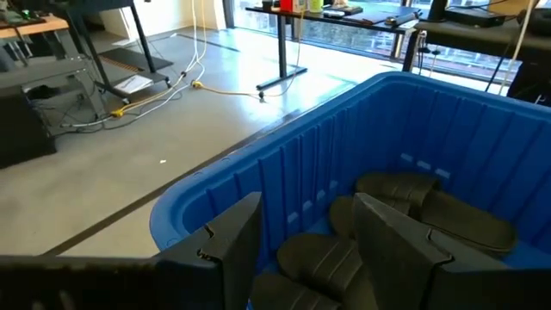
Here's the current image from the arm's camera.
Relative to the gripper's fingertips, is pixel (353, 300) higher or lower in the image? lower
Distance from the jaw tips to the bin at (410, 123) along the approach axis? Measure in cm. 38.2
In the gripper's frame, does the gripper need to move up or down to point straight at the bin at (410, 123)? down
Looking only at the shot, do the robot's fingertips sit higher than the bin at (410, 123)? no
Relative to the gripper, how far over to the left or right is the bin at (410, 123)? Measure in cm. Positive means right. 22.0
